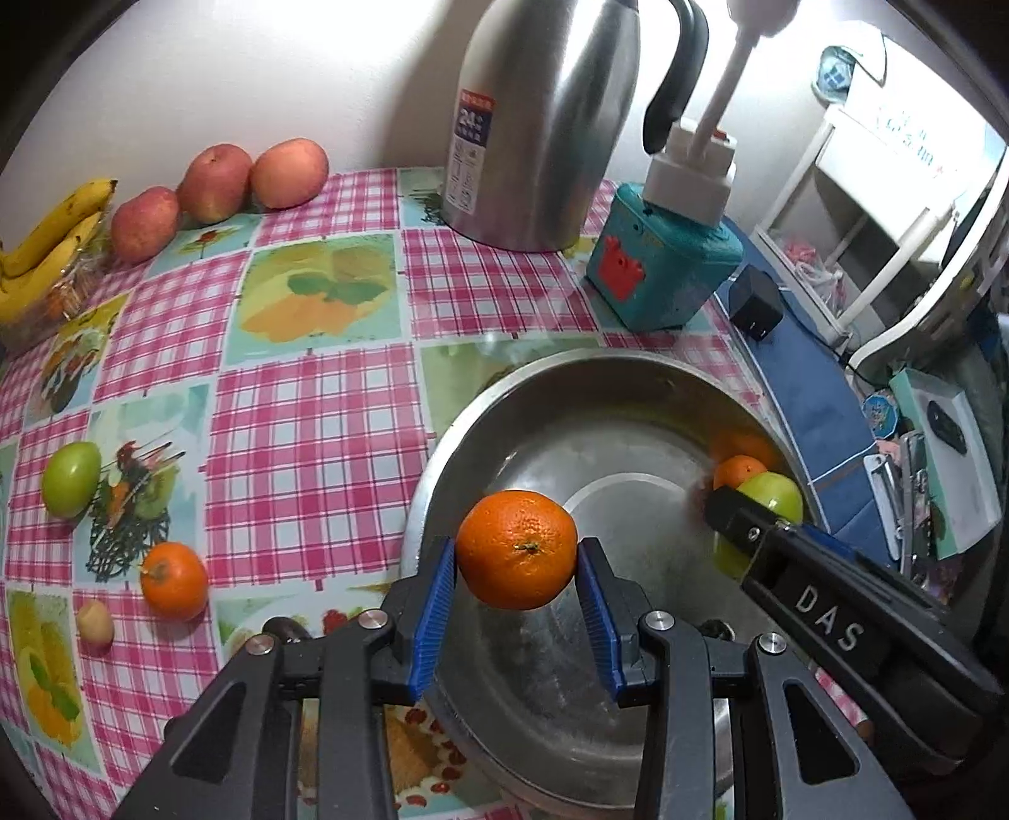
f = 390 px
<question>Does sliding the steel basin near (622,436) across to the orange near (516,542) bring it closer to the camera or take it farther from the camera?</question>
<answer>Closer.</answer>
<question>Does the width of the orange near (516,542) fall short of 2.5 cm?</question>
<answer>No.</answer>
